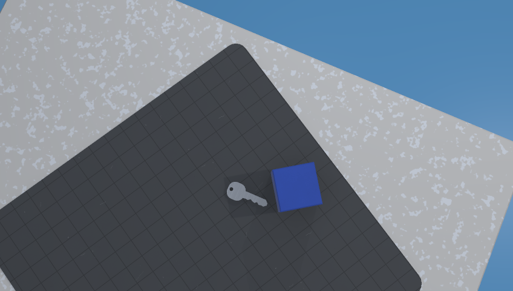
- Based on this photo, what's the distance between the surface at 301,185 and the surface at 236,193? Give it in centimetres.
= 8
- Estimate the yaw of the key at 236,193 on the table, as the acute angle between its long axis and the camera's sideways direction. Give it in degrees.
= 23
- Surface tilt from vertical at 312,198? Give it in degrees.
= 90
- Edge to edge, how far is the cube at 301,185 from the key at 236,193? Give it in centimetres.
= 1
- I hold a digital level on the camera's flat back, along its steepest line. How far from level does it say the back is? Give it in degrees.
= 7
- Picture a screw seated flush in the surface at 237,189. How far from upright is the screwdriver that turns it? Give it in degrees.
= 0
